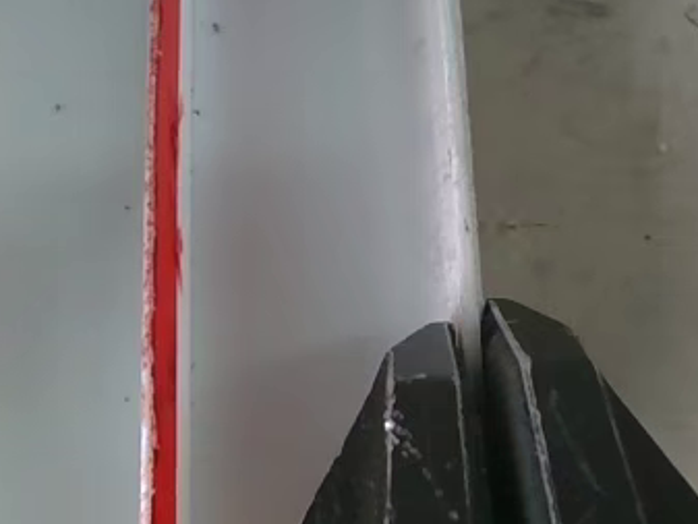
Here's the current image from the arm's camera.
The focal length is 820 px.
### Quick one: depth of the spot at pixel <597, 264>, in mm? Reply in plain English.
Approximately 108 mm.

### Camera-to-spot at pixel <156, 181> range, in mm? Reply in plain English.
115 mm from the camera.

### From where this photo was taken, how far away is the spot at pixel <622, 433>, in mm? Reply in plain English.
I'd say 68 mm.

### What distance is the spot at pixel <618, 25> from the camera at, in mm? Reply in plain English.
The depth is 119 mm.

### What's the depth to the spot at pixel <477, 210>, in mm? Reply in plain English.
About 112 mm from the camera.

### What's the camera's distance to the spot at pixel <92, 293>, in mm? Reply in plain English.
Somewhere near 111 mm.

